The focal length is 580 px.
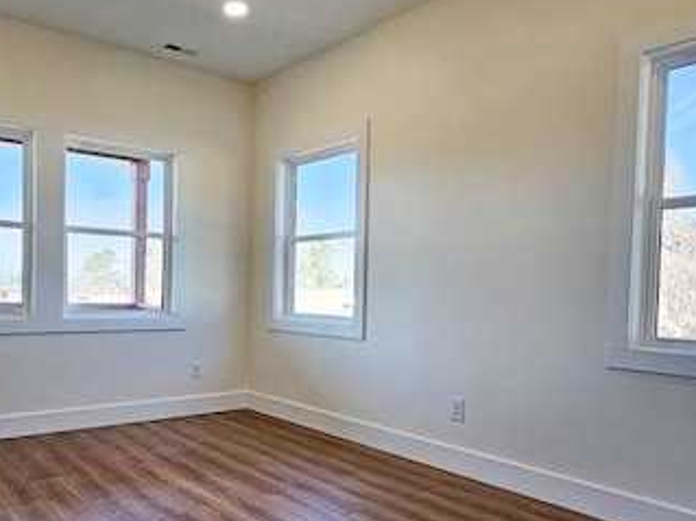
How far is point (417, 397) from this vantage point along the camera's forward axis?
12.4 feet

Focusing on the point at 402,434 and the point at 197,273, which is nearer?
the point at 402,434

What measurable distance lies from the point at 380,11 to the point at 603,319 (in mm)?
2386

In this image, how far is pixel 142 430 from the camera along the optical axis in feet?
13.4

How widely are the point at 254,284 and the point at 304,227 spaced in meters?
0.73

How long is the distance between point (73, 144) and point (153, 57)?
0.98 m

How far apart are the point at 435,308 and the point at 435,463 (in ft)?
3.14

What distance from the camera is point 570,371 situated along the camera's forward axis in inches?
124

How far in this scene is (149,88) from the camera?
15.1 ft

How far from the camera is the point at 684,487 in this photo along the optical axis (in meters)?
2.75

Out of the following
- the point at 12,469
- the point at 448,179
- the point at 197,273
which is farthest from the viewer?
the point at 197,273

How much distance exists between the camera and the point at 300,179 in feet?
16.5

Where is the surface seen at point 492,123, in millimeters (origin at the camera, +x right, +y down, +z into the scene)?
(769, -751, 3587)

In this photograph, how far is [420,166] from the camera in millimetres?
3944

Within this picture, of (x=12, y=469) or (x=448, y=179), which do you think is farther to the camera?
(x=448, y=179)

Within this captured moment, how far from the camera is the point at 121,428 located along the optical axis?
411 cm

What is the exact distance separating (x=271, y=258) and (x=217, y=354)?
3.18 feet

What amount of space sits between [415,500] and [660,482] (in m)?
1.10

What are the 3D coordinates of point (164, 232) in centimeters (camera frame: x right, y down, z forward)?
(-157, -23, 476)

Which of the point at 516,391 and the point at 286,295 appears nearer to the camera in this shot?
the point at 516,391

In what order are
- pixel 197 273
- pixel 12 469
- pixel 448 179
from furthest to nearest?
pixel 197 273, pixel 448 179, pixel 12 469

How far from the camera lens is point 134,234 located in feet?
14.9

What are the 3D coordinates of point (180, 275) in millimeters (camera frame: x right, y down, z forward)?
(-1434, 140, 4732)
